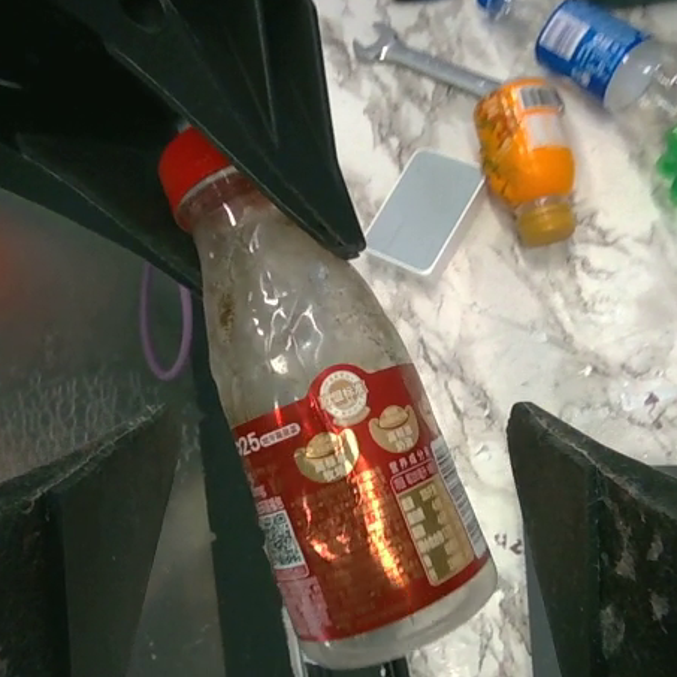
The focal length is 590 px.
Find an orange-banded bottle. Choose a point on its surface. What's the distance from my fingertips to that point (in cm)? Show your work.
Where the fingertips would meet: at (341, 414), depth ≈ 14.9 cm
Orange-banded bottle: at (525, 142), depth ≈ 41.9 cm
Forward = object depth − fingertip depth = 41.9 − 14.9 = 27.0 cm
Right of the fingertips ≈ 12.1 cm
Down from the fingertips ≈ -15.9 cm
Straight-line distance = √(forward² + right² + down²) = √(27.0² + 12.1² + (-15.9)²) = 33.6 cm
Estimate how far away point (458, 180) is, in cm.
47.5
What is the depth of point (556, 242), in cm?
45.4
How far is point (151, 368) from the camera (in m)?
0.542
